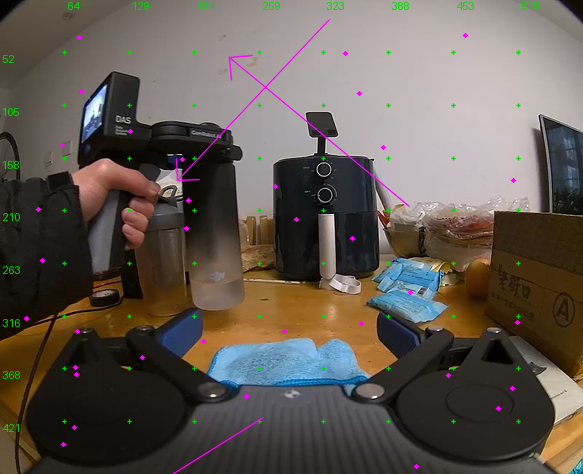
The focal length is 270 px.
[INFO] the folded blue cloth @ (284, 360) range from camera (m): 0.210
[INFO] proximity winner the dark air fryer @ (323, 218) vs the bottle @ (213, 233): bottle
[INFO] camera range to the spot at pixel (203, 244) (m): 0.320
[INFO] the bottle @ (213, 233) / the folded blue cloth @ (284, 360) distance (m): 0.178
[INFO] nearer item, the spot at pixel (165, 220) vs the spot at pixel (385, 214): spot at pixel (165, 220)
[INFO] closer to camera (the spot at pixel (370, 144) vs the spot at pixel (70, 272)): spot at pixel (70, 272)
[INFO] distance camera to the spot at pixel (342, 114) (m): 0.971
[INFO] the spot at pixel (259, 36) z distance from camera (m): 0.947
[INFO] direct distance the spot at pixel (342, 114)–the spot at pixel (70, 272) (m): 1.045
